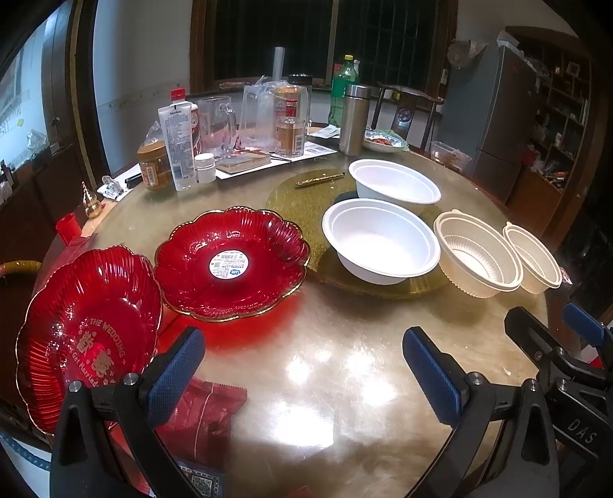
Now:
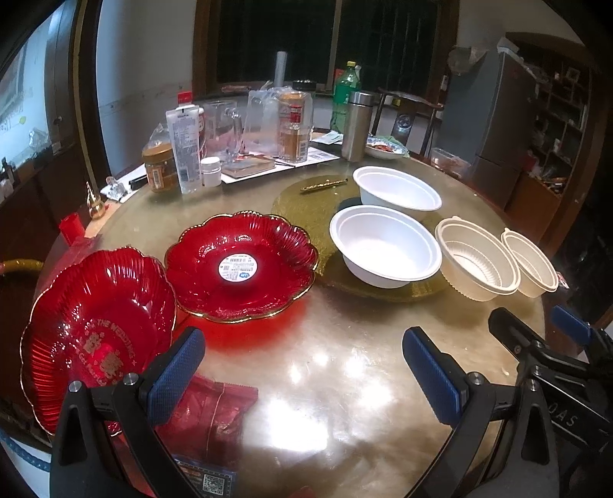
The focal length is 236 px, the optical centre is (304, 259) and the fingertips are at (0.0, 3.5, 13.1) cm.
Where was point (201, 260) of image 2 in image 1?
[192, 257]
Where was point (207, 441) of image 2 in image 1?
[195, 442]
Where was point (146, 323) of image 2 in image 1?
[136, 322]
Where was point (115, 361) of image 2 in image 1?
[106, 360]
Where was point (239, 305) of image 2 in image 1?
[229, 303]
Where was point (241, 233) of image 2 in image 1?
[233, 229]
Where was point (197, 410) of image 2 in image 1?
[186, 410]
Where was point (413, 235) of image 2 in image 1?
[411, 228]
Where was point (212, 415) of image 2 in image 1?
[200, 415]
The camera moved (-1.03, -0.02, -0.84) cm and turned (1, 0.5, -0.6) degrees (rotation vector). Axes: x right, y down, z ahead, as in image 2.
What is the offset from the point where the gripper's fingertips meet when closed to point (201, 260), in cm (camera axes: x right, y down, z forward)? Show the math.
Same point in image 1: (192, 257)
Lens distortion: too large to triangulate
Estimated depth: about 24.4 cm
Right of the camera: about -11.3 cm
Down from the camera: about 0.1 cm
From the fingertips = (right, down, depth) - fingertips = (-11.3, 0.1, 24.4) - (0.0, 3.5, 13.1) = (-11.3, -3.4, 11.3) cm
Between the fingers? no
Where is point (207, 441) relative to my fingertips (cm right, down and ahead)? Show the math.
Same point in image 1: (195, 442)
Lens distortion: too large to triangulate
Estimated depth: about 13.1 cm
Right of the camera: about -7.5 cm
Down from the camera: about 14.2 cm
From the fingertips = (right, down, depth) - fingertips = (-7.5, 14.2, 13.1) - (0.0, 3.5, 13.1) = (-7.5, 10.7, 0.0) cm
Between the fingers? no
